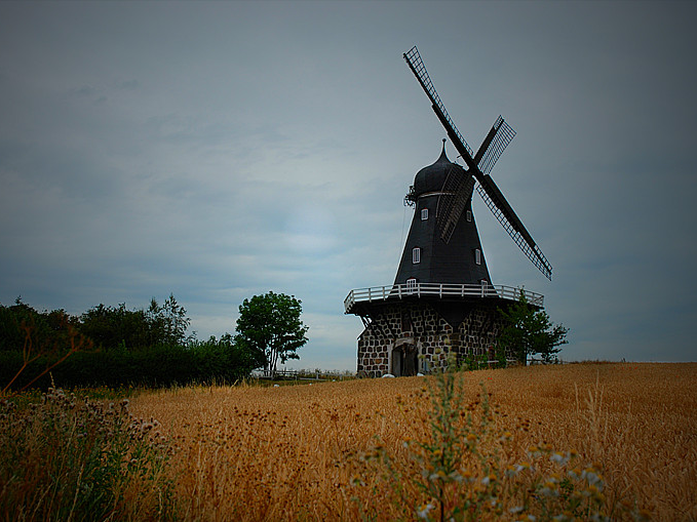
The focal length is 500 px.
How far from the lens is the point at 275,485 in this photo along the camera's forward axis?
12.4ft

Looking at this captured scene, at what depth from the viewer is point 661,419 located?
6627mm

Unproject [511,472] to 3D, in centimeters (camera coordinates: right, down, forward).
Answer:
(65, 84, 201)

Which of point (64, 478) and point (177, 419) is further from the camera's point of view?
point (177, 419)

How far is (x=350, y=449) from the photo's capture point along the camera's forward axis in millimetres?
4625

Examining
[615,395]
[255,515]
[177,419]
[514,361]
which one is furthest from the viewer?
[514,361]

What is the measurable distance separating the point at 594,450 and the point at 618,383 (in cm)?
992

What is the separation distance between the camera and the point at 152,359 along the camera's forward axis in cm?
1815

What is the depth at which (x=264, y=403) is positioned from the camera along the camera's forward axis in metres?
10.5

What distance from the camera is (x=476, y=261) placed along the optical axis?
2512 centimetres

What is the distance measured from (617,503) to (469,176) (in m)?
23.6

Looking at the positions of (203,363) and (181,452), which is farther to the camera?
(203,363)

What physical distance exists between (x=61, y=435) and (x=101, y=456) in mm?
375

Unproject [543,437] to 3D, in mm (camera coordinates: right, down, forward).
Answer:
(1916, 1737, 4966)

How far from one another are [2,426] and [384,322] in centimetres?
2130

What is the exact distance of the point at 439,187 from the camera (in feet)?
83.6

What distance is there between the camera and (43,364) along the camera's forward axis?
16.2 metres

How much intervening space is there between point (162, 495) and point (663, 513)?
3.44m

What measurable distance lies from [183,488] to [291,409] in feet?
16.1

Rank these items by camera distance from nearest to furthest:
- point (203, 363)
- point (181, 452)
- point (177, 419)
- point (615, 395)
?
point (181, 452)
point (177, 419)
point (615, 395)
point (203, 363)

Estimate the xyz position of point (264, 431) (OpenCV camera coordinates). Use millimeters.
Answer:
(-1014, 2056, 6054)

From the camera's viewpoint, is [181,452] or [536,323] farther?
[536,323]

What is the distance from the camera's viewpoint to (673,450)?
4733mm
